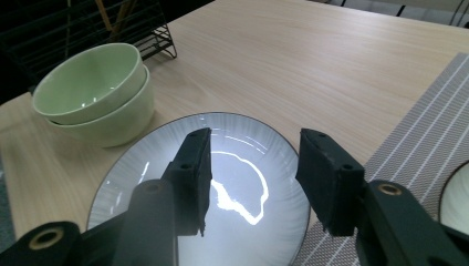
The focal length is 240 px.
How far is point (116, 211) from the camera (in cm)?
21.0
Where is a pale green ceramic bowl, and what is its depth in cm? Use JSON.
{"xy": [96, 80], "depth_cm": 31.5}
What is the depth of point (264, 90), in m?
0.33
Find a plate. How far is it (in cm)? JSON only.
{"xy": [258, 213], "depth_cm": 19.9}
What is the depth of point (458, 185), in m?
0.18
